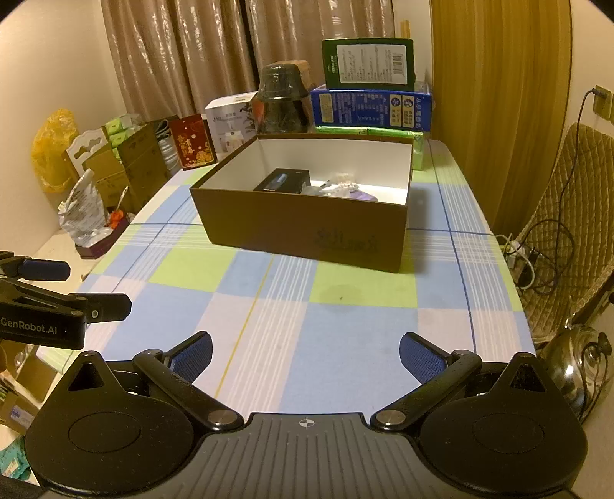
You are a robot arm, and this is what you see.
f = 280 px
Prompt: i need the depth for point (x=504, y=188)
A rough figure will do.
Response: around 81 cm

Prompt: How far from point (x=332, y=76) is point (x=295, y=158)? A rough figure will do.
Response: around 22 cm

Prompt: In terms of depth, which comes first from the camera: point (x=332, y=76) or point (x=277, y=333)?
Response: point (x=277, y=333)

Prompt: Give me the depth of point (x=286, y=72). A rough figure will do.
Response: around 56 cm

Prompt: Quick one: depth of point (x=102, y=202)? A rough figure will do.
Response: around 110 cm

